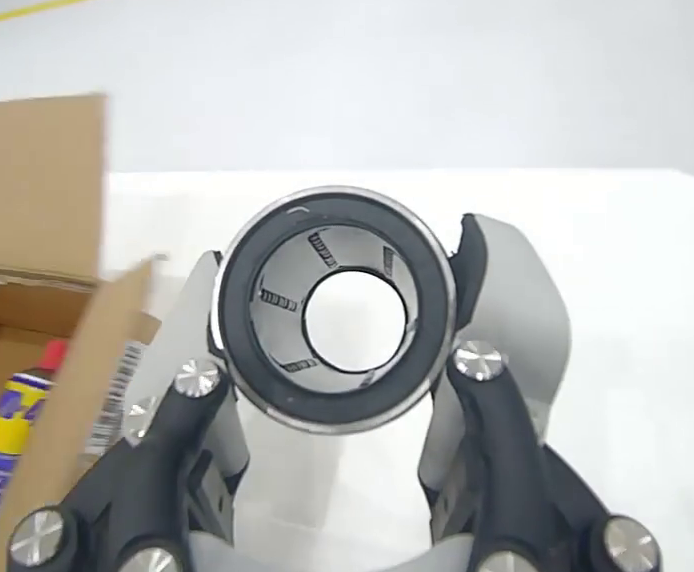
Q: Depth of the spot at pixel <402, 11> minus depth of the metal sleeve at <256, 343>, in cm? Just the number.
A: 154.9
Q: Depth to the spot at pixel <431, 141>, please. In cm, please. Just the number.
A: 134.1
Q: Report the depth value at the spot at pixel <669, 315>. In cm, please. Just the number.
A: 34.0
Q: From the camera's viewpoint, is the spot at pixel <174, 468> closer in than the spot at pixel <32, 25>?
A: Yep
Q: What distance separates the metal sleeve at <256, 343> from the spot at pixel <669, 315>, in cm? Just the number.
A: 34.6
